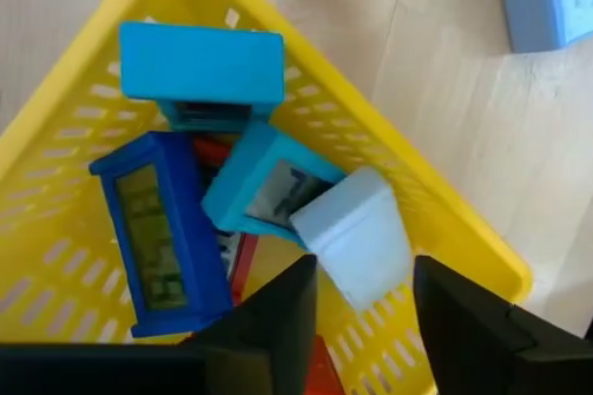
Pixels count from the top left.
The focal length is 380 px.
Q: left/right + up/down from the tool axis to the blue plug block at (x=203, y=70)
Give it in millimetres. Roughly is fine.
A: 36mm to the left and 55mm up, then it's aligned.
